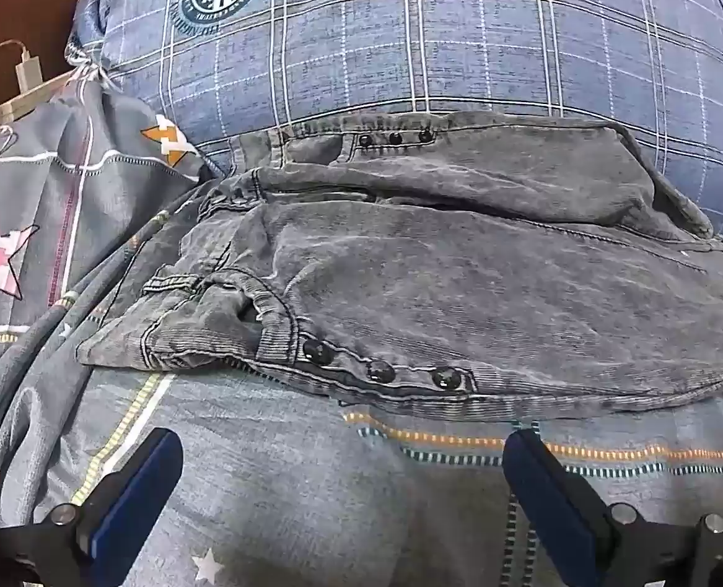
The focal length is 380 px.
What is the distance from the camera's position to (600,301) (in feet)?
0.784

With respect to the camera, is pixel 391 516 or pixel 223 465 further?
pixel 223 465

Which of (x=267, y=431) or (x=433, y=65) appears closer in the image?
(x=267, y=431)

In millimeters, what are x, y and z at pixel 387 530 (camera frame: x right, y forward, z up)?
(12, 140, -101)

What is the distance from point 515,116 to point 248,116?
0.322 metres

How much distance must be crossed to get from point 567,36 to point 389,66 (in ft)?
0.758

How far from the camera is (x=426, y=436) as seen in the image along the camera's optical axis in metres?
0.173

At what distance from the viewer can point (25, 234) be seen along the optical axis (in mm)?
246

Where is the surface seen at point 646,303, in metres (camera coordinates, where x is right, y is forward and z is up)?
(0.217, 0.231, -0.003)

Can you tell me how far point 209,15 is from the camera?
0.380 meters

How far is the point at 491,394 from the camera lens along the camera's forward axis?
179 millimetres

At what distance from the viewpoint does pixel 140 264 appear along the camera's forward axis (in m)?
0.290

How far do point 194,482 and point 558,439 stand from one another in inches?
7.29

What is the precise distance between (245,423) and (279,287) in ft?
0.259

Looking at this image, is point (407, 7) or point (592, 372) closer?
point (592, 372)

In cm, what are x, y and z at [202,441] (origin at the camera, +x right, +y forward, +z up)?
(-8.3, 17.7, -7.7)

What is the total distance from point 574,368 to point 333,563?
0.163 meters

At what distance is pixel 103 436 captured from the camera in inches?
7.02

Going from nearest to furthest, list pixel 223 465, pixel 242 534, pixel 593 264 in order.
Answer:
pixel 242 534
pixel 223 465
pixel 593 264

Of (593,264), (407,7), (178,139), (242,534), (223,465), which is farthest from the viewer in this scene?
(178,139)

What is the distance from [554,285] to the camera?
253mm

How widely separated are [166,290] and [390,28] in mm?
378

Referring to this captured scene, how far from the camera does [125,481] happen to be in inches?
2.72
